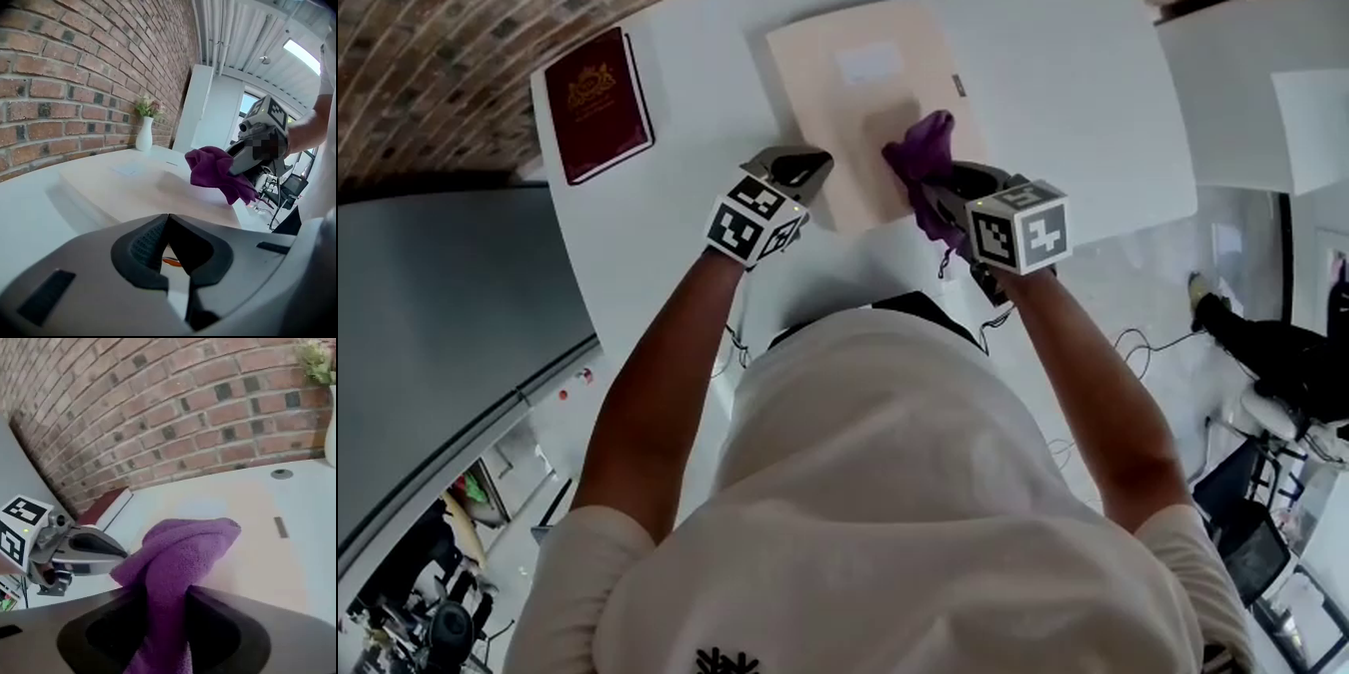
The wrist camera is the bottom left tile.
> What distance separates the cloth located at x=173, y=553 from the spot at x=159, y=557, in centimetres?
1.0 centimetres
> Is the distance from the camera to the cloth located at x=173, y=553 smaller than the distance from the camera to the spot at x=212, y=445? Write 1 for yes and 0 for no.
1
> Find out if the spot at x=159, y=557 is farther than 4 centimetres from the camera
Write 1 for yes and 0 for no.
1
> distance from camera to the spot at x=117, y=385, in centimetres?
40.3 centimetres
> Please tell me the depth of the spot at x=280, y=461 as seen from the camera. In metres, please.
0.400 metres
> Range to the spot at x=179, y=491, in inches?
19.4 inches
